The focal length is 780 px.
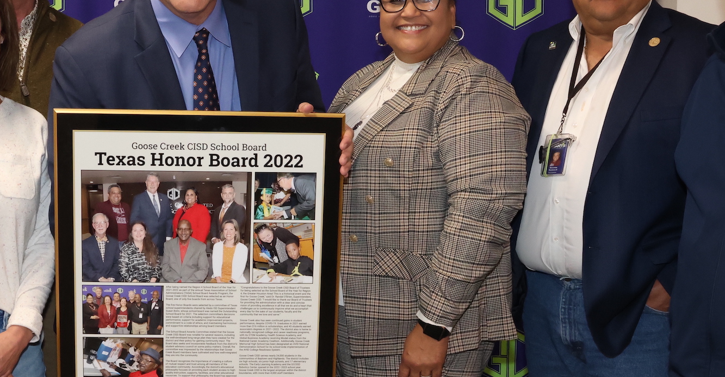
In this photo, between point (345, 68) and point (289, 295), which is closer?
point (289, 295)

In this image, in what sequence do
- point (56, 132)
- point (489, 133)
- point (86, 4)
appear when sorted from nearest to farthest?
1. point (56, 132)
2. point (489, 133)
3. point (86, 4)

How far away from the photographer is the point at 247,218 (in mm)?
1877

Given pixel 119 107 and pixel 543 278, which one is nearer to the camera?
pixel 119 107

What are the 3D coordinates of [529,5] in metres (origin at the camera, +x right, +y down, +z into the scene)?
(0.80, -0.89, 3.83)

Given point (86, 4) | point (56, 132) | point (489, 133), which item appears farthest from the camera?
point (86, 4)

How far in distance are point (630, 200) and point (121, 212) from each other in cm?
150

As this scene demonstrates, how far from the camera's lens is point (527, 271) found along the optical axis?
2787 millimetres

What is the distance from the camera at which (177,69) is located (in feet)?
6.81

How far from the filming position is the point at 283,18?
7.33ft

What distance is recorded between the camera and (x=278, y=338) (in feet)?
6.38

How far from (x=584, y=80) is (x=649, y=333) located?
0.83 m

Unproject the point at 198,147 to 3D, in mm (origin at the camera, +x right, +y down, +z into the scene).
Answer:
(-396, -99, 1841)

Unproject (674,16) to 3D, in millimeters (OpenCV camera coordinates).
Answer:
(1017, -567, 2642)

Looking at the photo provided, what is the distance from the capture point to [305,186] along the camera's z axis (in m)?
1.90

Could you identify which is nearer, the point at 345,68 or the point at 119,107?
the point at 119,107

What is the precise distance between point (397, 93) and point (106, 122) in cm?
99

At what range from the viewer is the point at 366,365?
7.91 feet

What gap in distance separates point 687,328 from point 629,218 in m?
0.35

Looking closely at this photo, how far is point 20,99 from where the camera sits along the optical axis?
2657 millimetres

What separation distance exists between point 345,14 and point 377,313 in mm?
1859

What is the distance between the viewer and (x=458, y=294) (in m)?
2.29

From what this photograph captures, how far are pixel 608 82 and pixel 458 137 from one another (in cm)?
59
